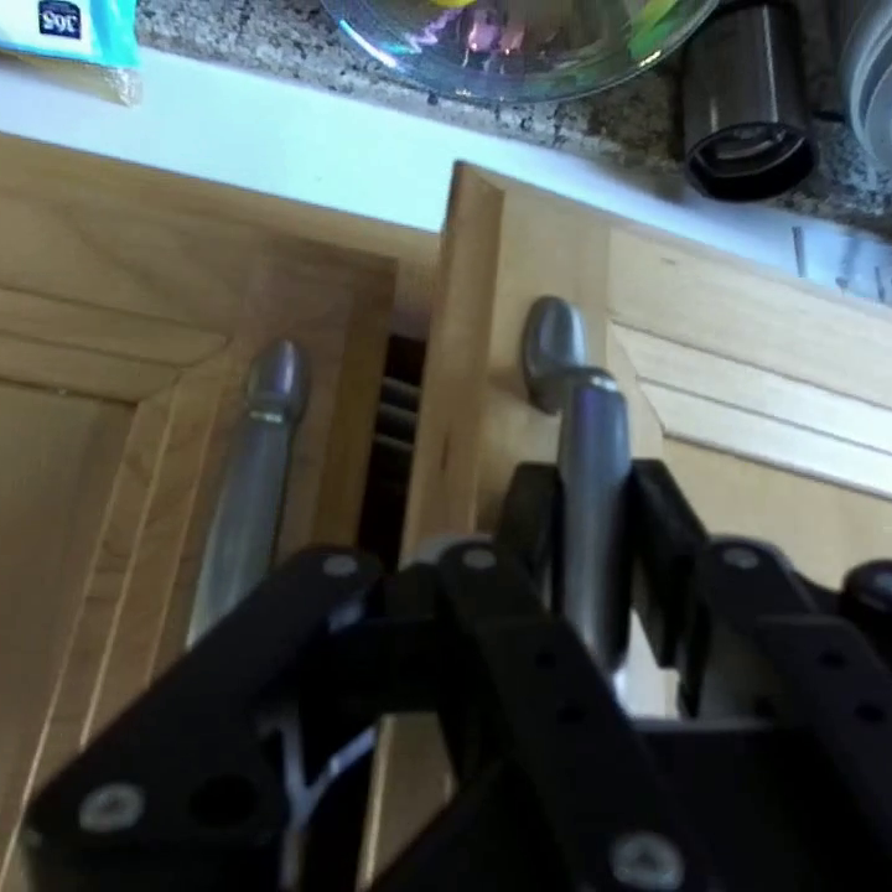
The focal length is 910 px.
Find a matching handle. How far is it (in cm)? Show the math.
Position in the image: (238, 549)
Edge pixels: (221, 490), (282, 504)
Apparent size = √((282 − 221)² + (504 − 490)²) = 63 px
Actual size ≈ 1.3 cm
Depth = focal length × actual size ÷ apparent size = 910 × 1.3 ÷ 63 = 18.8 cm
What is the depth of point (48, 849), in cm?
7.6
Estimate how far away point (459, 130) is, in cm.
71.8
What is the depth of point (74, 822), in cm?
8.0
